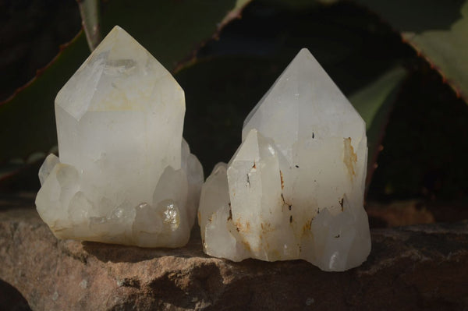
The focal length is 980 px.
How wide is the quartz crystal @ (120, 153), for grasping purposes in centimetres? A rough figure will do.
5
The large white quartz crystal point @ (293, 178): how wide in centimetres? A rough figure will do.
5
